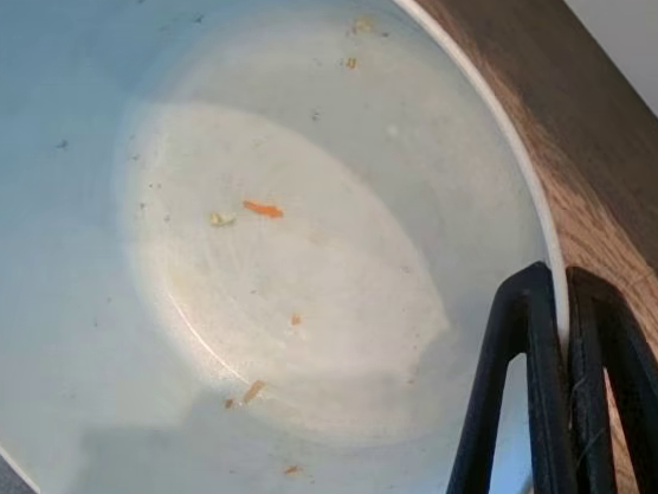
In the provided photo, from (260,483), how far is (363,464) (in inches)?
0.88

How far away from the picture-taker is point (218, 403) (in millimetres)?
179

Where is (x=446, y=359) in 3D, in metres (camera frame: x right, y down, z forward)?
(0.026, 0.025, 0.166)

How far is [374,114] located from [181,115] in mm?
40

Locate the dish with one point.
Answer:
[91, 185]

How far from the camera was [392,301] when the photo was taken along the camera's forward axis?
0.561 feet

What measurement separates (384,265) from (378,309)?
0.033 ft

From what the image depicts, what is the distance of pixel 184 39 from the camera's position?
15.7cm

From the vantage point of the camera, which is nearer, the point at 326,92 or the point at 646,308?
the point at 326,92

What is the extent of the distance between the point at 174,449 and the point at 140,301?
0.03m

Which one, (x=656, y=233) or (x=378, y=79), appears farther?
(x=656, y=233)

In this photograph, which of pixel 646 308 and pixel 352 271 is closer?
pixel 352 271

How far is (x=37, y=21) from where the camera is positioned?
144 millimetres

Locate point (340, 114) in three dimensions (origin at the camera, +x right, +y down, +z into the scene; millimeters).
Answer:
(3, -26, 161)

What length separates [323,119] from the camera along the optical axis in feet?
0.54

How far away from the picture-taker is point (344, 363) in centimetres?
17.7

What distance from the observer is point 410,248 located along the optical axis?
0.544 ft

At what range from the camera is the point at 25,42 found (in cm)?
14.6
